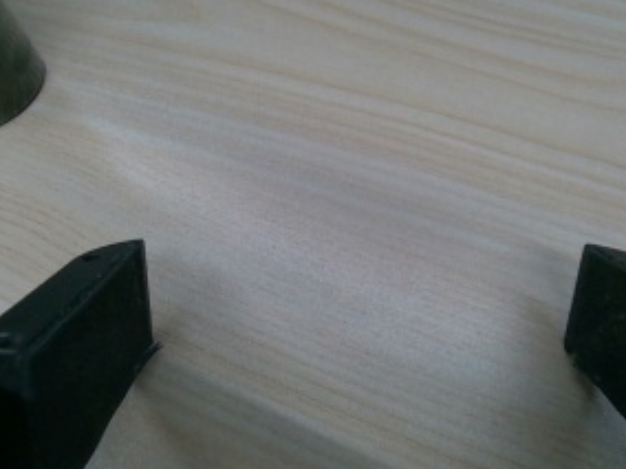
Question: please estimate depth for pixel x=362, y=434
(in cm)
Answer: 9.4 centimeters.

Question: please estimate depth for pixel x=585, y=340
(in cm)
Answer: 8.5 centimeters.

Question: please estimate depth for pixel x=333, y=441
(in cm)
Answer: 9.4 centimeters.

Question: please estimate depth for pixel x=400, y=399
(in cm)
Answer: 9.7 centimeters.

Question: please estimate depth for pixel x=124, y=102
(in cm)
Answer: 13.1 centimeters.

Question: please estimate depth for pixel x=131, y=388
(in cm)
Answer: 9.8 centimeters.

